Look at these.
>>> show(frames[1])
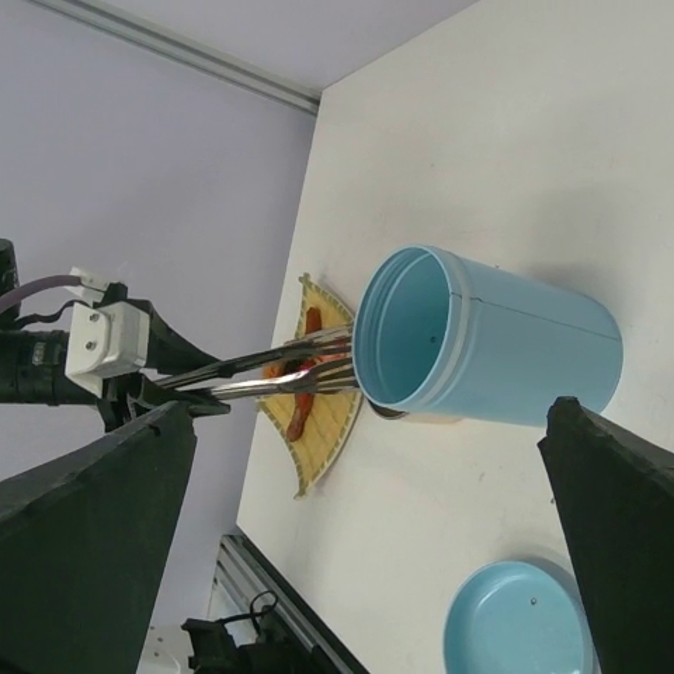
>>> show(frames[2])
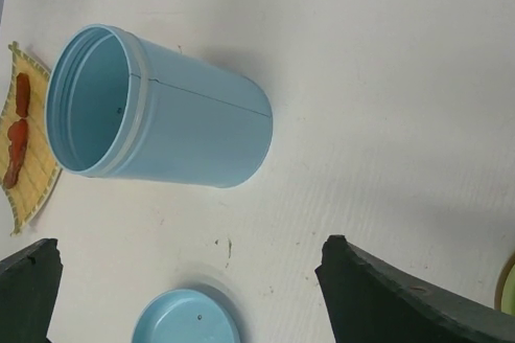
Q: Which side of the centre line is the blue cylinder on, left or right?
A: Left
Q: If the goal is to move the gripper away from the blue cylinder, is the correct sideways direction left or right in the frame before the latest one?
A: Left
